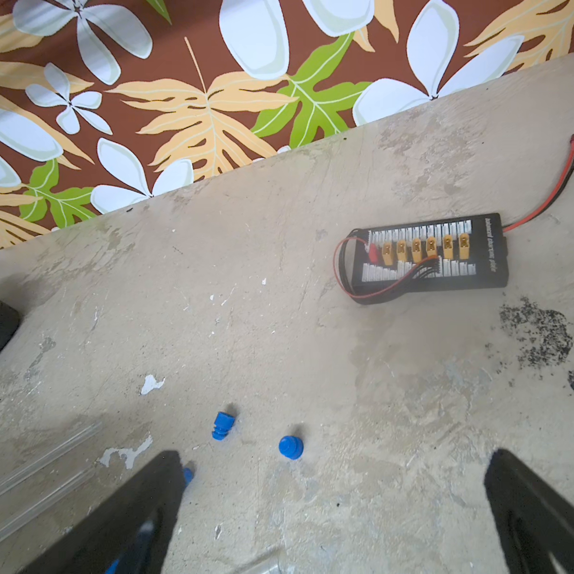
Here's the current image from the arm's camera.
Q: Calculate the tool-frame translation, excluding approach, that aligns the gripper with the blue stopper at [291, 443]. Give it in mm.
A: Move the gripper 35 millimeters left and 136 millimeters down.
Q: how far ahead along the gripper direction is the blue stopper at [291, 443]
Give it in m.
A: 0.118 meters in the pointing direction.
